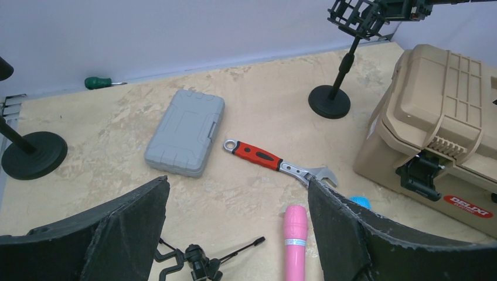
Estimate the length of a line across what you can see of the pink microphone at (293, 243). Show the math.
True span ≈ 3.5 cm
Edge pixels: (285, 243), (305, 243)
Span in the image = 305 - 285 = 20 px
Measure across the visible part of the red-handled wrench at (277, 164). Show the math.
True span ≈ 24.6 cm
Edge pixels: (225, 149), (337, 183)
Span in the image = √((337 - 225)² + (183 - 149)²) = 117 px
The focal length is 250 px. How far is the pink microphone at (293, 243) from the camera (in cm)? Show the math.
Depth = focal length × true span / span in the image = 250 × 3.5 / 20 = 43.8 cm
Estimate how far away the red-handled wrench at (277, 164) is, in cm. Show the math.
Depth = focal length × true span / span in the image = 250 × 24.6 / 117 = 52.6 cm
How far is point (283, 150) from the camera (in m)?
0.570
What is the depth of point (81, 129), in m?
0.556
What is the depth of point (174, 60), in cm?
67.3
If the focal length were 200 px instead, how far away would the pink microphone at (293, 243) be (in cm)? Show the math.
Depth = focal length × true span / span in the image = 200 × 3.5 / 20 = 35.0 cm
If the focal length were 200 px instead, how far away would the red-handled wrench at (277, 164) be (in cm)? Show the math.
Depth = focal length × true span / span in the image = 200 × 24.6 / 117 = 42.1 cm
